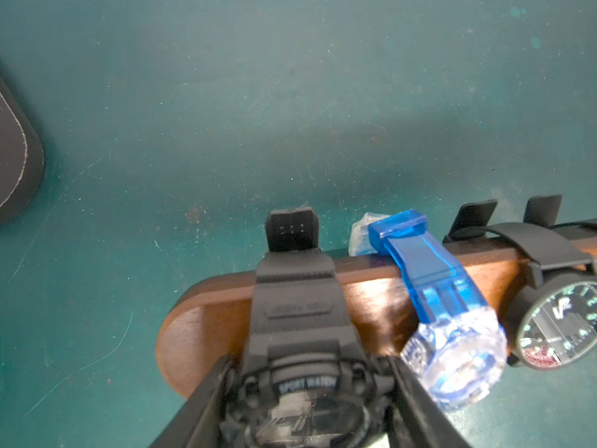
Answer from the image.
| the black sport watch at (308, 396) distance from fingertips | 3 centimeters |
